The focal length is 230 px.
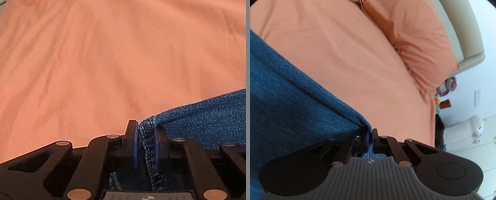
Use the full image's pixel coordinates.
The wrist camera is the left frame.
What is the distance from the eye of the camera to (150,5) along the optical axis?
0.324 m

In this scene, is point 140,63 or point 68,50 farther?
point 68,50

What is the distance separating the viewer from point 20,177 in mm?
69

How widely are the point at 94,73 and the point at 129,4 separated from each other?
0.134 metres

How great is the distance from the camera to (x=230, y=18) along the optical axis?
25.0 centimetres

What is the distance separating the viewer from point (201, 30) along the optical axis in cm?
26.2

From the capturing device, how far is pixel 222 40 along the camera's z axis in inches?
9.55

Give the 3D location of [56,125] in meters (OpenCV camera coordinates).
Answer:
(-0.087, 0.034, 0.288)

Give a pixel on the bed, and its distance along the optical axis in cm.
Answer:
(115, 26), 33.5 cm

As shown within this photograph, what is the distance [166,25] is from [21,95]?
0.810 ft

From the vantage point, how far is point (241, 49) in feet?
0.743

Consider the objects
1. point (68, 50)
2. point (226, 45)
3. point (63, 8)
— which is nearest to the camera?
point (226, 45)

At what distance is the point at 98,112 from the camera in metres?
0.274

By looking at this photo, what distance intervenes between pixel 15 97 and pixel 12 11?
1.202 ft

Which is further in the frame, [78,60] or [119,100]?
[78,60]

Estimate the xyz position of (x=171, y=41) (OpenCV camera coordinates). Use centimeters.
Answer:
(6.2, -7.3, 27.5)

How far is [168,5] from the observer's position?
308mm

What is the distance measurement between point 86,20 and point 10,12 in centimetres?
34.9
